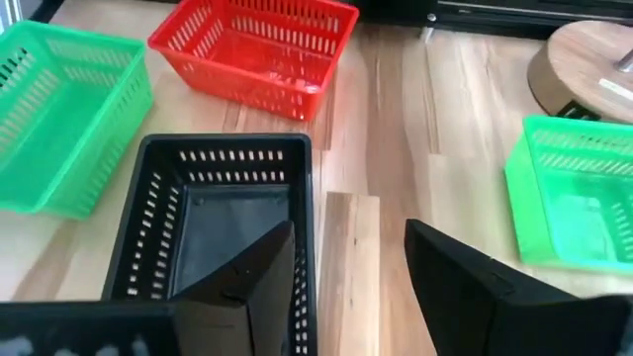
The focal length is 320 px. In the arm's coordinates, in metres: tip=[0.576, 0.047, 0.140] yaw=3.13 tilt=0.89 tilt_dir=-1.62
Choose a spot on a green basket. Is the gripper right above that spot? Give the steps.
Green basket: at (75, 92)
Going straight down, the gripper lands at: (328, 298)
Offset right in the picture ≈ -0.226 m
Offset up in the picture ≈ 0.169 m
Picture right, in the arm's axes = (cos(yaw), sin(yaw)) = (cos(3.13), sin(3.13)) = (-1.000, 0.012)
Picture up, in the arm's axes = (-sin(yaw), cos(yaw)) = (-0.012, -1.000)
Move = offset right * picture right + offset up * picture up = -0.226 * (-1.000, 0.012) + 0.169 * (-0.012, -1.000) = (0.224, -0.172) m
Goal = tip + move = (0.576, 0.047) + (0.224, -0.172) = (0.800, -0.125) m
Distance to move = sqrt(0.224^2 + (-0.172)^2) = 0.282 m
Lined up (within 0.02 m)? 0.282 >= 0.02, so no
